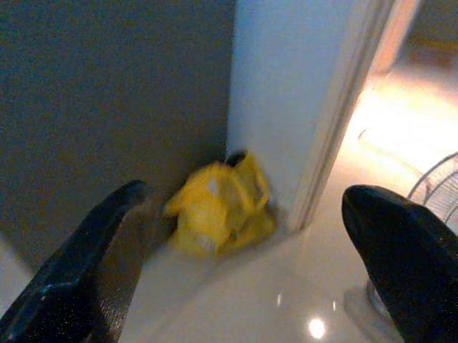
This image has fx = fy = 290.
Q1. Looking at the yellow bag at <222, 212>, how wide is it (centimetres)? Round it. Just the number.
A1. 27

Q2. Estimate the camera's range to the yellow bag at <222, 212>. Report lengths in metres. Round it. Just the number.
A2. 0.75

